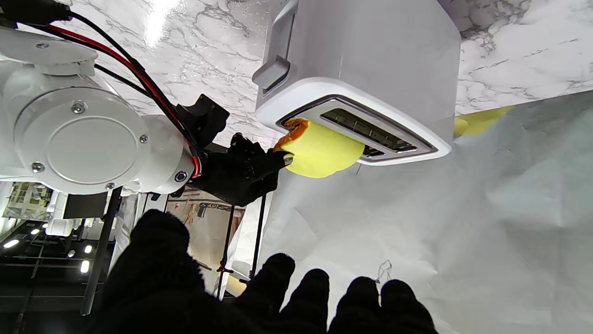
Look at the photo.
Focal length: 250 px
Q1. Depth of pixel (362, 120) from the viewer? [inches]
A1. 10.0

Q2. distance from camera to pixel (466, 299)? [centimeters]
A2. 66.3

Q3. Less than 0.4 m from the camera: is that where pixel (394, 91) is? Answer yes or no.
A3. yes

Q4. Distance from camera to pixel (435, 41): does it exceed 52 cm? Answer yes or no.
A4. no

